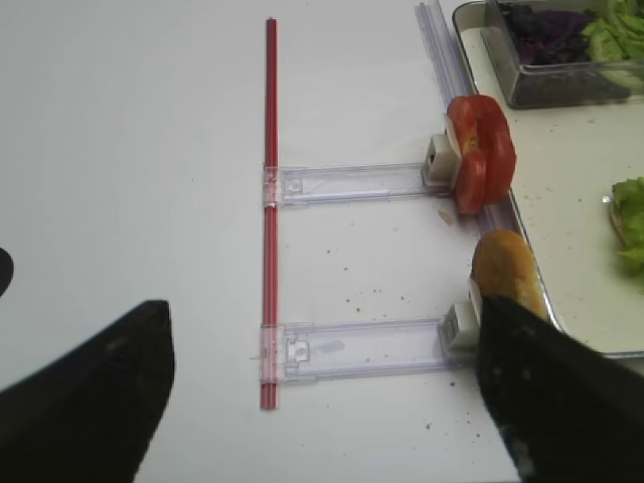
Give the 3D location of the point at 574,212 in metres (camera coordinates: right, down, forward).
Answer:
(0.195, -0.004, 0.386)

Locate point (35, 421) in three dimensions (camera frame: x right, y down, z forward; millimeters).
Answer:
(-39, 28, 68)

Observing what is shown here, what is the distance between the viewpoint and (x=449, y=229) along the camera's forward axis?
1.257ft

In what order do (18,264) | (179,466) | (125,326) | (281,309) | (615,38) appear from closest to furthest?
(125,326) → (179,466) → (281,309) → (18,264) → (615,38)

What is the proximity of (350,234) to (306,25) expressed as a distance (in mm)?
265

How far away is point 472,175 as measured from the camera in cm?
34.5

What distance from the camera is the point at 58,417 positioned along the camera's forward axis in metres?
0.072

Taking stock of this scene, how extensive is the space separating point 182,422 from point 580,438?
28.3 centimetres

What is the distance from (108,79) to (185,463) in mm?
365

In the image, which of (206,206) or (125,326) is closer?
(125,326)

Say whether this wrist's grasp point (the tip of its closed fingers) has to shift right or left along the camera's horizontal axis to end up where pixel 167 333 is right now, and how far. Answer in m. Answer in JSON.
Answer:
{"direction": "left", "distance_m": 0.038}

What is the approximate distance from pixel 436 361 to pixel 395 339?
0.029 metres

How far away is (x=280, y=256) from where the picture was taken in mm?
375

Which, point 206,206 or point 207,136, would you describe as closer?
point 206,206

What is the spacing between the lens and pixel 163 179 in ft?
1.371

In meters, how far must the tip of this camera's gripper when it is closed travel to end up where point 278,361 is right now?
0.222

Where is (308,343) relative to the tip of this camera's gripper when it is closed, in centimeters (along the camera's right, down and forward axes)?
(-1.1, 5.7, 21.6)

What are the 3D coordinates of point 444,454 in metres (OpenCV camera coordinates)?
(0.072, 0.141, 0.298)

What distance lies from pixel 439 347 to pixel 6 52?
0.518 metres

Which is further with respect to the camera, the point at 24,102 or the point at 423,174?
the point at 24,102

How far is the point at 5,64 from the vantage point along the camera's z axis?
1.662ft

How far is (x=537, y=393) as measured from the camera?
92 millimetres

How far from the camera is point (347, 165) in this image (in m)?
0.421

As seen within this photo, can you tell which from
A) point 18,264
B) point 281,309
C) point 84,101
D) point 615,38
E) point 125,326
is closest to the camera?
point 125,326

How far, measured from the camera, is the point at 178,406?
317 millimetres

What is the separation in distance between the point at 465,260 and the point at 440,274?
23 millimetres

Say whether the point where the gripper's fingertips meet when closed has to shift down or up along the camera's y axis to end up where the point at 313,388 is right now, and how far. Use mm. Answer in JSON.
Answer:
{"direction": "down", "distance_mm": 82}
